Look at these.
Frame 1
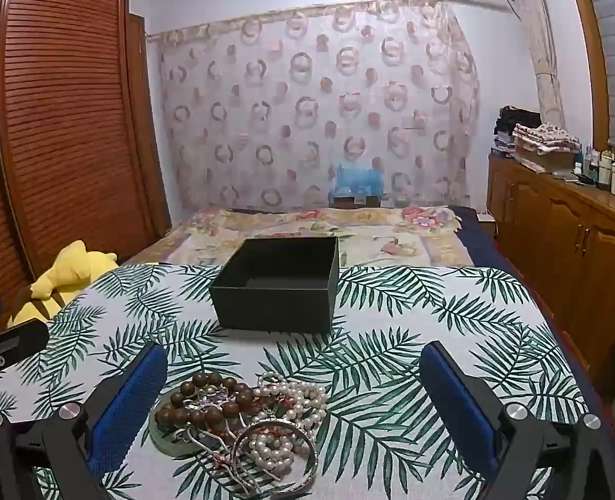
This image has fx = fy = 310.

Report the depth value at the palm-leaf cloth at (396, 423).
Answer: 0.7ft
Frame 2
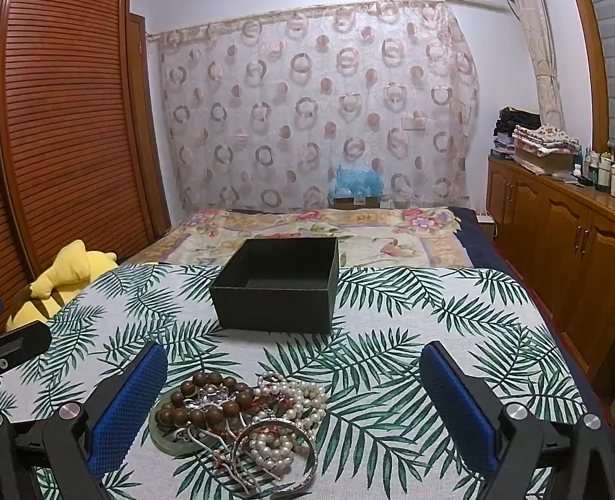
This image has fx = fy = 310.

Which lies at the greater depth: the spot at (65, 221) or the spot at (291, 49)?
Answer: The spot at (291, 49)
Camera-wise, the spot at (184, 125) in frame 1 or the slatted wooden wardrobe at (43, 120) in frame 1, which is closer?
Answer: The slatted wooden wardrobe at (43, 120) in frame 1
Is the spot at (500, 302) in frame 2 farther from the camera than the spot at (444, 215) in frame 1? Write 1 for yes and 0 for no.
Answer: 0
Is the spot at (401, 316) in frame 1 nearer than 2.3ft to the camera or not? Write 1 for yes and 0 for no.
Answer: 1
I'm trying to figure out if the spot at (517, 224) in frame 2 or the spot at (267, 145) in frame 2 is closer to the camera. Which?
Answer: The spot at (517, 224) in frame 2
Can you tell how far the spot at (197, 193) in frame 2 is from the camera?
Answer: 7.7ft
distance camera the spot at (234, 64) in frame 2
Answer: 6.3ft
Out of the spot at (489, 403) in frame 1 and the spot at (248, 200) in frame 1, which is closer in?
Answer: The spot at (489, 403) in frame 1
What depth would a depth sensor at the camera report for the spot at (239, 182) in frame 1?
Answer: 7.5ft
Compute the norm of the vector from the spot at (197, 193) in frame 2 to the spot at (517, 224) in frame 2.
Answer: 7.6ft
